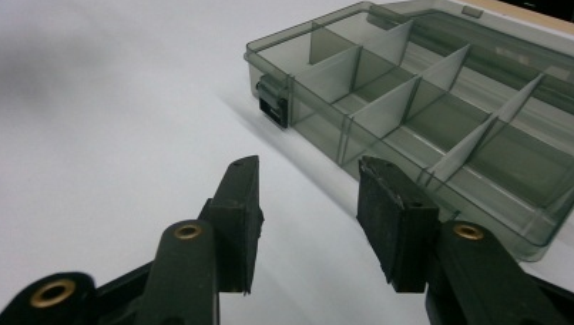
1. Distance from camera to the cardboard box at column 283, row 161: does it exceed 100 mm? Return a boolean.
cardboard box not found
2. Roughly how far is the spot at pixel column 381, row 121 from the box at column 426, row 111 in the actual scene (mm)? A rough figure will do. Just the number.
32
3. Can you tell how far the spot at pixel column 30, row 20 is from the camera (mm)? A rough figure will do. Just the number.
323
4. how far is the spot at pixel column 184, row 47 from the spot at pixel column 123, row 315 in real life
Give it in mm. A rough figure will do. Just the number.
274
